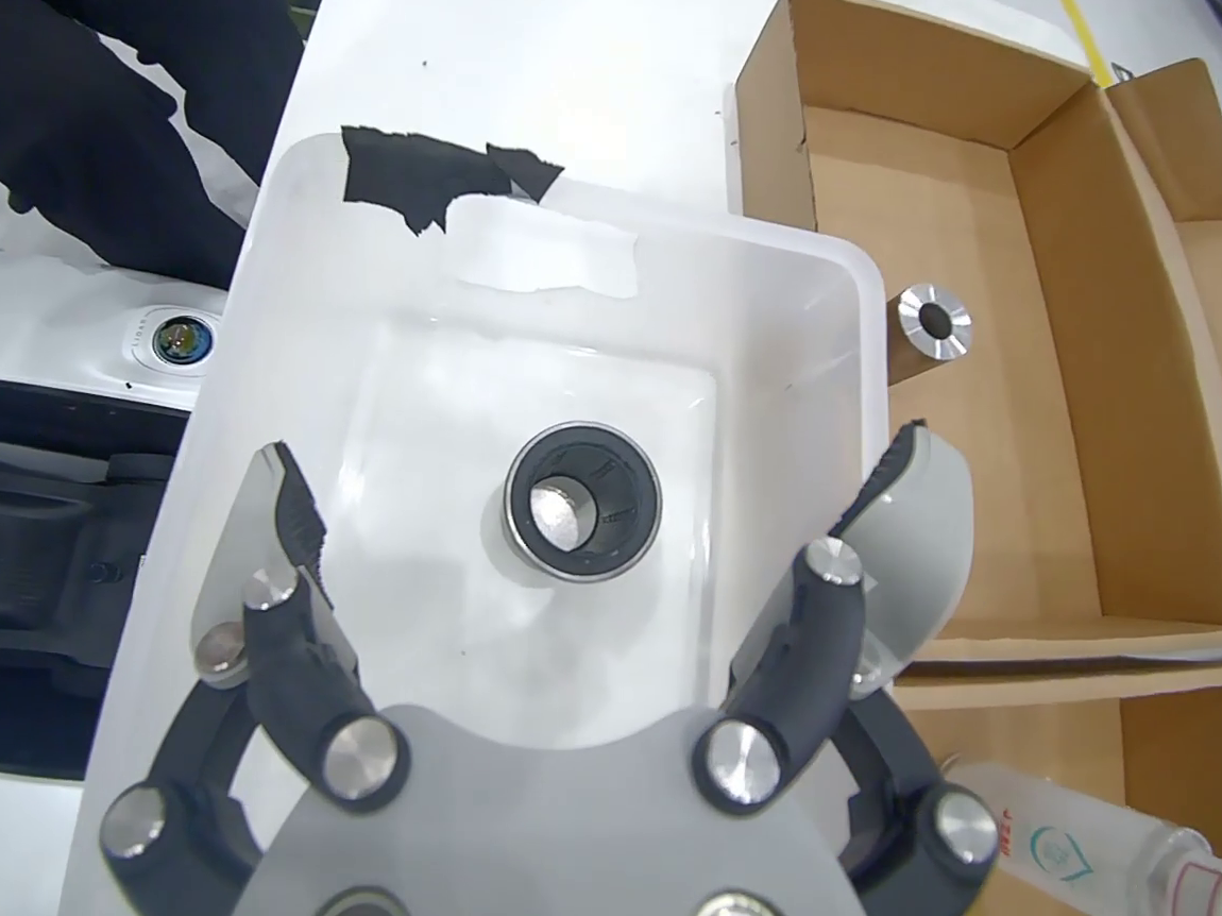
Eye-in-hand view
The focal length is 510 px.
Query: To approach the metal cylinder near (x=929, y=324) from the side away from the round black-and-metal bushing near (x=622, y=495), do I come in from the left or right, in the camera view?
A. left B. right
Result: B
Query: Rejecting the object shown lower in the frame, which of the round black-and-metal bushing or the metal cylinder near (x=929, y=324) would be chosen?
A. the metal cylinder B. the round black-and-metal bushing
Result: A
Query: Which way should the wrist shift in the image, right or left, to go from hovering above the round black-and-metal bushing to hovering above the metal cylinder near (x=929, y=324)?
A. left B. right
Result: B
